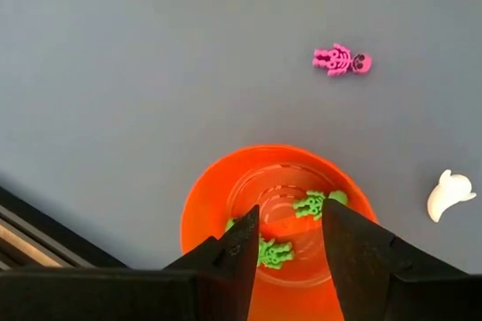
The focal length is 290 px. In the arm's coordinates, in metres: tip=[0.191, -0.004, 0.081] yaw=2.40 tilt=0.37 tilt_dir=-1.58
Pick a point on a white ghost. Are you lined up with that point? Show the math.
White ghost: pixel (452, 192)
Going straight down, the gripper lands at: (305, 182)
Gap right in the picture ~ 0.085 m
Gap up in the picture ~ -0.002 m
Picture right, in the arm's axes = (cos(yaw), sin(yaw)) = (cos(2.40), sin(2.40)) = (-0.737, 0.675)
Picture up, in the arm's axes = (-sin(yaw), cos(yaw)) = (-0.675, -0.737)
Move = gap right * picture right + gap up * picture up = 0.085 * (-0.737, 0.675) + (-0.002) * (-0.675, -0.737) = (-0.061, 0.059) m
Goal = tip + move = (0.191, -0.004) + (-0.061, 0.059) = (0.130, 0.055) m
Distance to move = sqrt((-0.061)**2 + 0.059**2) = 0.085 m
Lined up (within 0.02 m)? 0.085 >= 0.02, so no
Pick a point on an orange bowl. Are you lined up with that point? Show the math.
Orange bowl: pixel (265, 175)
Going straight down, the gripper lands at: (305, 182)
Gap right in the picture ~ -0.027 m
Gap up in the picture ~ 0.005 m
Picture right, in the arm's axes = (cos(yaw), sin(yaw)) = (cos(2.40), sin(2.40)) = (-0.737, 0.675)
Picture up, in the arm's axes = (-sin(yaw), cos(yaw)) = (-0.675, -0.737)
Move = gap right * picture right + gap up * picture up = -0.027 * (-0.737, 0.675) + 0.005 * (-0.675, -0.737) = (0.017, -0.022) m
Goal = tip + move = (0.191, -0.004) + (0.017, -0.022) = (0.208, -0.026) m
Distance to move = sqrt(0.017**2 + (-0.022)**2) = 0.028 m
Lined up (within 0.02 m)? 0.028 >= 0.02, so no
